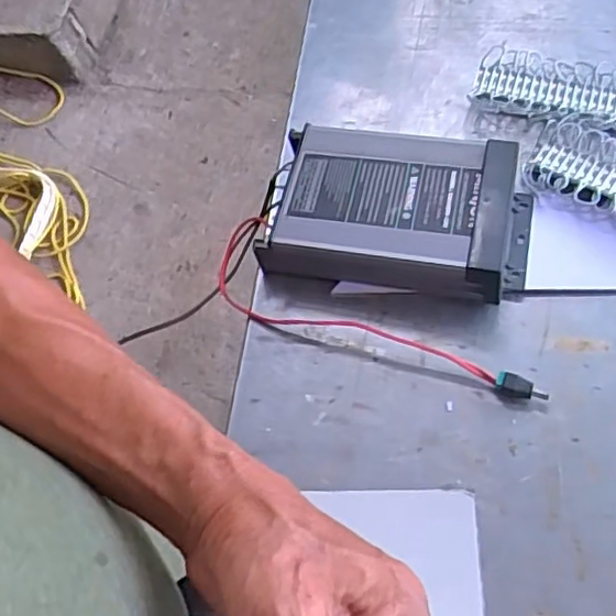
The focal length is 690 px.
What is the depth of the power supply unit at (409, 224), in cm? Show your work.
Edge pixels: (282, 191), (531, 223)
Actual size: about 18.5 cm
Size in pixels = sqrt((531 - 282)^2 + (223 - 191)^2) = 251 px
Depth = focal length * actual size / size in pixels = 690 * 18.5 / 251 = 50.9 cm
